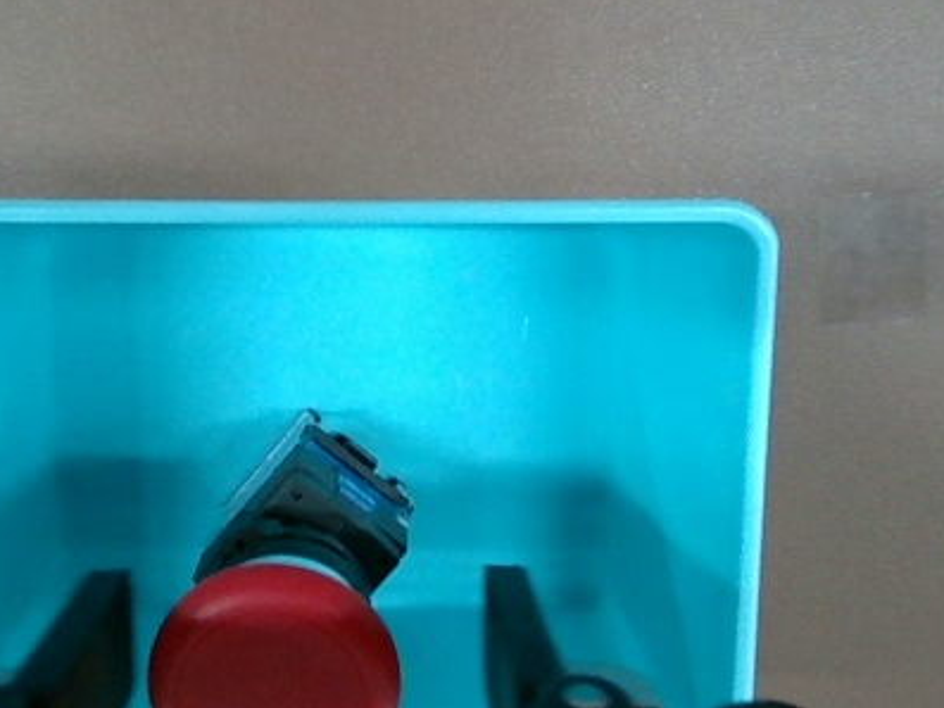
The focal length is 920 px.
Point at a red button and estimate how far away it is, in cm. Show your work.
Location: (277, 671)
Edge pixels: (150, 681), (398, 681)
Size in pixels = 398 − 150 = 248 px
Real size ≈ 3.7 cm
Distance from the camera = focal length × real size ÷ size in pixels = 920 × 3.7 ÷ 248 = 13.7 cm
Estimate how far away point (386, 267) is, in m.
0.206
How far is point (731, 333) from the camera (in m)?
0.145
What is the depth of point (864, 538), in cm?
21.4
